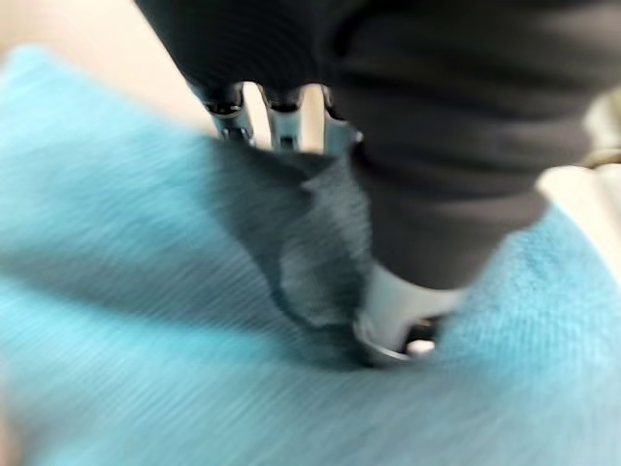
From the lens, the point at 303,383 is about 10 centimeters away.
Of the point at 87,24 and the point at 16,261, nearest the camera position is the point at 16,261.
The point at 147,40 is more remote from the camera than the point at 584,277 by 5 centimeters.
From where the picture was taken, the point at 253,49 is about 7 centimeters away.
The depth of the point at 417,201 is 6 centimeters.
